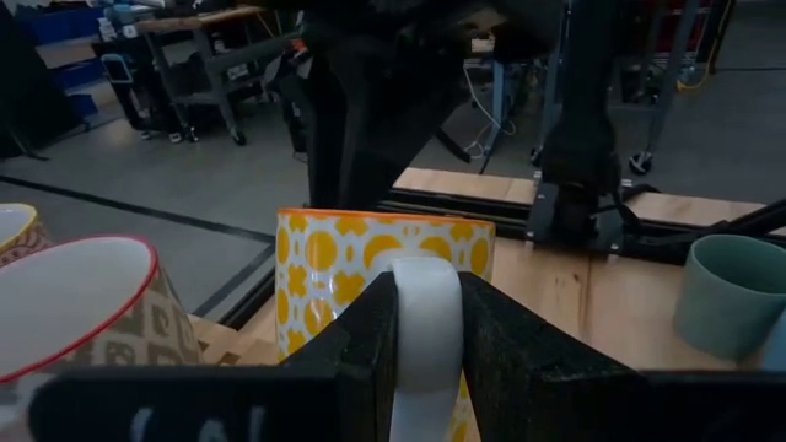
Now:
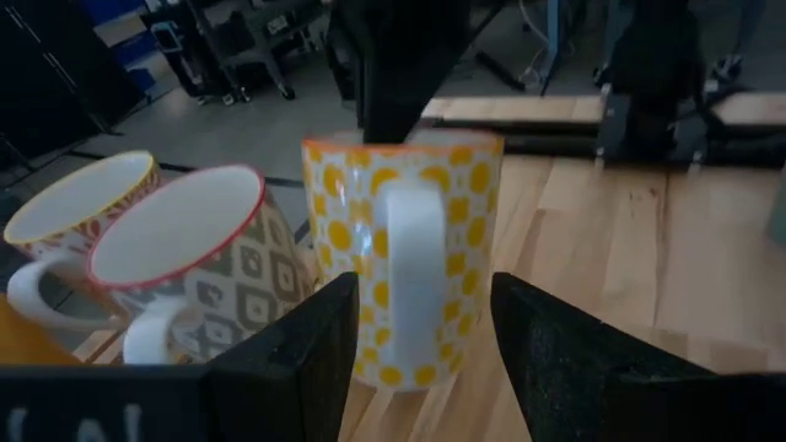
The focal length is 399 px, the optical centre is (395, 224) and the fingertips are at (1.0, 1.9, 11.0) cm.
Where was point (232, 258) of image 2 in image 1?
[93, 355]
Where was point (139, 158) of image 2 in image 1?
[19, 210]
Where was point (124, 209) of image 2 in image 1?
out of view
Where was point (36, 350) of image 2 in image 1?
out of view
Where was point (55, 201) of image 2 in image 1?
out of view
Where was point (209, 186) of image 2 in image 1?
[90, 255]
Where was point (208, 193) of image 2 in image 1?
[88, 263]
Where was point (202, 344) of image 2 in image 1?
out of view
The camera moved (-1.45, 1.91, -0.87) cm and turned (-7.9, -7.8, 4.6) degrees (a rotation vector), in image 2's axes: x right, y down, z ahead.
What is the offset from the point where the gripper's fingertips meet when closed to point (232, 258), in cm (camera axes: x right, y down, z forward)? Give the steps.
Match in image 1: (93, 355)
Lens distortion: small
With the camera's turn undone = (93, 355) rotated by (7.9, 7.8, -4.6) degrees = (187, 307)
Shift in y = 307 - 258 = 49 px
Pixels from centre = 307 - 224 = 83 px
Depth = (focal length * move down - pixels from centre * move ahead) / shift = (399 * 1.91 - 83 * (-0.87)) / 49 = (762.09 - (-72.21)) / 49 = 834.3 / 49 = 17.0 cm
Right of the camera = (x - centre x) * depth / focal length = (232 - 395) * 17.0 / 399 = -6.9 cm
Down from the camera = (y - centre y) * depth / focal length = (258 - 224) * 17.0 / 399 = 1.4 cm
From the fingertips = (right, down, depth) - fingertips = (-6.9, 1.4, 17.0) - (1.0, 1.9, 11.0) = (-7.9, -0.5, 6.0) cm
Between the fingers? no
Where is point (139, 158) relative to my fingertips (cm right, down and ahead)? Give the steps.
Match in image 1: (19, 210)
Lens distortion: small
With the camera's turn undone = (19, 210) rotated by (7.9, 7.8, -4.6) degrees = (106, 184)
Shift in x = 106 - 139 = -33 px
Pixels from centre = 106 - 395 = -289 px
Depth = (focal length * move right - pixels from centre * move ahead) / shift = (399 * (-1.45) - (-289) * (-0.87)) / (-33) = (-578.55 - 251.43) / (-33) = -829.98 / (-33) = 25.2 cm
Right of the camera ≈ -16.4 cm
Down from the camera ≈ -4.2 cm
From the fingertips = (right, down, depth) - fingertips = (-16.4, -4.2, 25.2) - (1.0, 1.9, 11.0) = (-17.4, -6.1, 14.2) cm
Between the fingers? no
